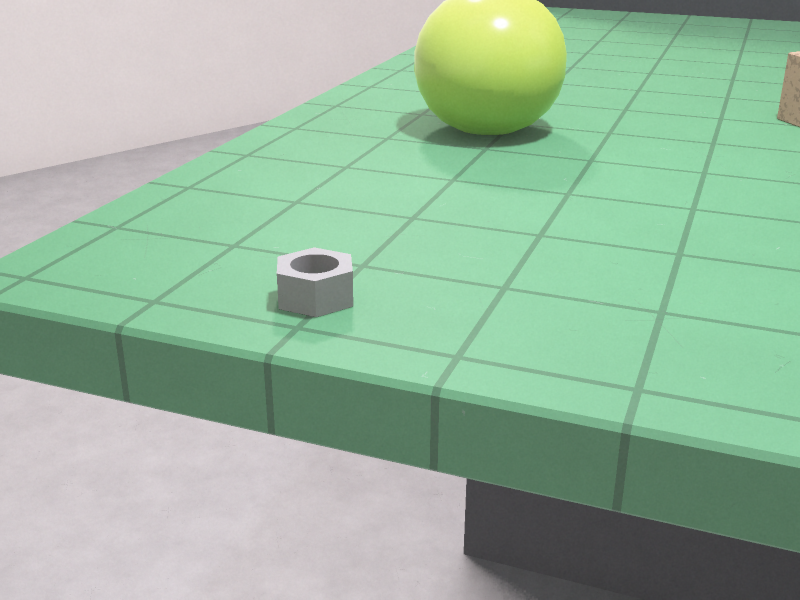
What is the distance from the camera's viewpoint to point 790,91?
54.8 cm

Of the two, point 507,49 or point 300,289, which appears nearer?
point 300,289

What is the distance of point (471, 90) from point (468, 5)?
0.144 ft

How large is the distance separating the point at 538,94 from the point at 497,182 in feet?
0.23

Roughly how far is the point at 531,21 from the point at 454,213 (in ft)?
0.43

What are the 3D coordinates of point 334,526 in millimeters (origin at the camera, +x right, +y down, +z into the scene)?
(-90, 312, 1324)

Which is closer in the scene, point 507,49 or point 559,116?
point 507,49

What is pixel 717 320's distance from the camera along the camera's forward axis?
1.062 feet

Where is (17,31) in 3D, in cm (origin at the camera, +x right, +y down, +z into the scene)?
(-103.8, -72.9, 261.2)

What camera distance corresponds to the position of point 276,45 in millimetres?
3196

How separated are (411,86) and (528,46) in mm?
163

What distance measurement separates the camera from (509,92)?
489 mm

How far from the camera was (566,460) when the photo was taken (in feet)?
0.90

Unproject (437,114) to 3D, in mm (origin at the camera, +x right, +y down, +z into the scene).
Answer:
(20, -100, 518)

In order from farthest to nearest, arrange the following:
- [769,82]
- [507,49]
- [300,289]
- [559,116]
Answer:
[769,82] > [559,116] > [507,49] > [300,289]

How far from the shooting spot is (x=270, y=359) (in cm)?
30.0

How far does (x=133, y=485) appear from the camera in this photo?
4.616 ft

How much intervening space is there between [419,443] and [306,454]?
1214 millimetres

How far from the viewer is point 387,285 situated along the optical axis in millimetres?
348

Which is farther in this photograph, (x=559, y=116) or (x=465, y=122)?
(x=559, y=116)

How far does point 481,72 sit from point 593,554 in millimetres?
857

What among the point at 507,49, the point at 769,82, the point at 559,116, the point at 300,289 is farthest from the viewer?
the point at 769,82

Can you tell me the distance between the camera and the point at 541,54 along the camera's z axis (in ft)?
1.60
